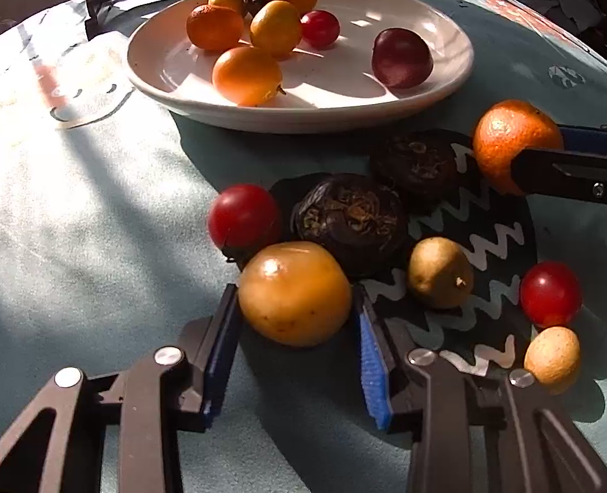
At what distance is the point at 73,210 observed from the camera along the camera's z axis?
148mm

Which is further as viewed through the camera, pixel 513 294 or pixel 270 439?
pixel 513 294

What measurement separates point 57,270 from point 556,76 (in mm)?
401

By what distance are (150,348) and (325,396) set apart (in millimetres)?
67

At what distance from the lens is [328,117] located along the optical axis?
0.463ft

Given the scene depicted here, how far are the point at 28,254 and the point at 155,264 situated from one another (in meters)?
0.076

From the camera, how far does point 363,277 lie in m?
0.136

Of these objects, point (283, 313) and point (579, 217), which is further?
point (579, 217)

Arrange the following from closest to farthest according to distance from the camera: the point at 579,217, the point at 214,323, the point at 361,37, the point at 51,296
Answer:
the point at 214,323, the point at 51,296, the point at 579,217, the point at 361,37

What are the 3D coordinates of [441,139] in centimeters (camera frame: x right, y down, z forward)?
(8.1, -6.0, 18.1)

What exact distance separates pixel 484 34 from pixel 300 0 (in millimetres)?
192

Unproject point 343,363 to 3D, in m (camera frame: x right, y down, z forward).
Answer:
(0.014, 0.043, 0.119)

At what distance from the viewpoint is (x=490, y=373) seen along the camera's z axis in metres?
0.115

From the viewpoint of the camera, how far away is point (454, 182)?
0.144 metres

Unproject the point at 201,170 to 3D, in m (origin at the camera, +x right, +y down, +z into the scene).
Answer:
(-0.052, -0.038, 0.165)

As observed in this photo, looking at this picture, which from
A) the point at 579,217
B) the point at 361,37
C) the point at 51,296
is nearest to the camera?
the point at 51,296

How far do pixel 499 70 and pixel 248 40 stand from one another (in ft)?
0.713

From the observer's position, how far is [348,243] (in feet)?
0.407

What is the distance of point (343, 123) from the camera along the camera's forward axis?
14.8 cm

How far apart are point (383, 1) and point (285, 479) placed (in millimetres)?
358

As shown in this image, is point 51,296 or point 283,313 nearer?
point 283,313

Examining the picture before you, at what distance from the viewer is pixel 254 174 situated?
16.4 cm

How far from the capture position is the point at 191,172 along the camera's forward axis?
0.164 metres
